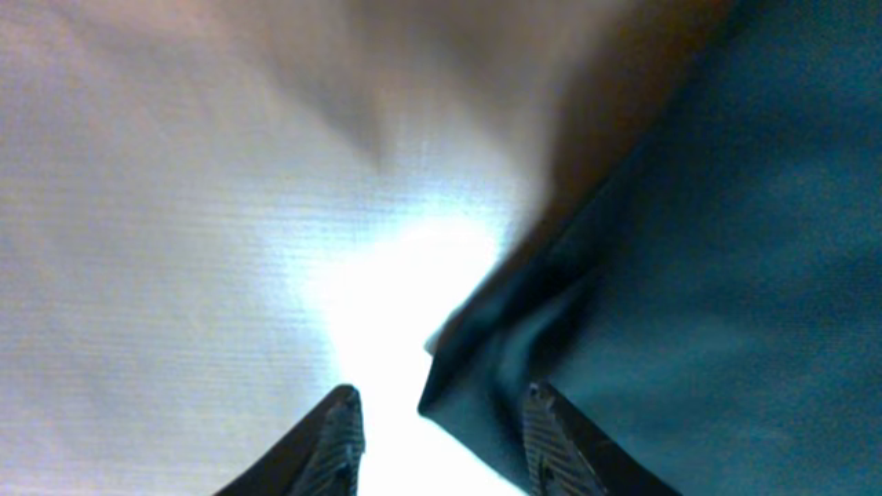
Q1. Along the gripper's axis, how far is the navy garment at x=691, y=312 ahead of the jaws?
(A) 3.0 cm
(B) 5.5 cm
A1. B

